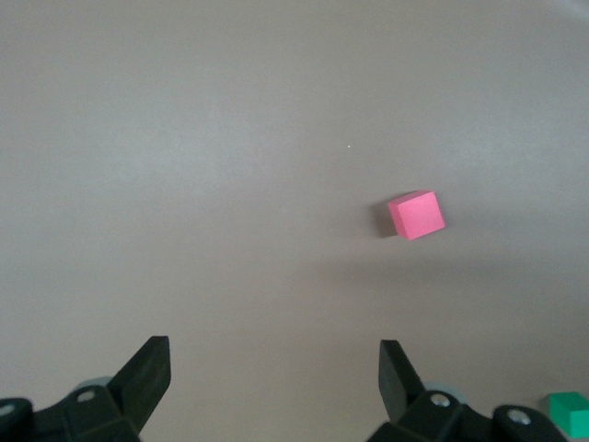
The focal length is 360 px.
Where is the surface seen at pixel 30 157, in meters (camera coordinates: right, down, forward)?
(-0.449, -0.114, 0.595)

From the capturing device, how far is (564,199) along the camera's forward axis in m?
0.60

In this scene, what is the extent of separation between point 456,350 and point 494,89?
450 mm

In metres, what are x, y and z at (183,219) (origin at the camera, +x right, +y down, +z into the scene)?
(-0.194, -0.009, 0.608)

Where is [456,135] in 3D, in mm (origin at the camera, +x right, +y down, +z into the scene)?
(265, -148, 588)

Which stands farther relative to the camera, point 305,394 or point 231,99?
point 305,394

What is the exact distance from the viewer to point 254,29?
1.873 feet

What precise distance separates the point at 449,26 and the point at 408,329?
0.51 metres

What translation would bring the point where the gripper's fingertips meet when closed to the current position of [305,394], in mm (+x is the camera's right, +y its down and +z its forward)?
(24, 246, 482)

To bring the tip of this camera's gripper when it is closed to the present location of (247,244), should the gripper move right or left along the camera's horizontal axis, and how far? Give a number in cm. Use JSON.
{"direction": "left", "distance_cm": 7.6}

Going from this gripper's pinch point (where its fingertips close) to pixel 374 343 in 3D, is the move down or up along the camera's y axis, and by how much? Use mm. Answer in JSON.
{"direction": "down", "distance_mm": 147}

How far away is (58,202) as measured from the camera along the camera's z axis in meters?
0.60

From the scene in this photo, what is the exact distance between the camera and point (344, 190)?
60.0 cm

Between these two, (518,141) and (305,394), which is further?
(305,394)

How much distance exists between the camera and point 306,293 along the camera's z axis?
0.62 metres

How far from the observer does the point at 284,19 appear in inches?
22.39

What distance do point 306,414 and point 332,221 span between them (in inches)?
14.16

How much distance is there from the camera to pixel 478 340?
2.067 feet

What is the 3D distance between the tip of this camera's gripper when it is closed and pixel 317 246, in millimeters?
450

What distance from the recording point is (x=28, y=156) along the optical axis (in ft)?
1.95

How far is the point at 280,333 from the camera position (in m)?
0.63

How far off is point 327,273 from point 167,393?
0.37 meters

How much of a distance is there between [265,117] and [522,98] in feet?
1.39

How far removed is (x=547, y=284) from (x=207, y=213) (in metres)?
0.60
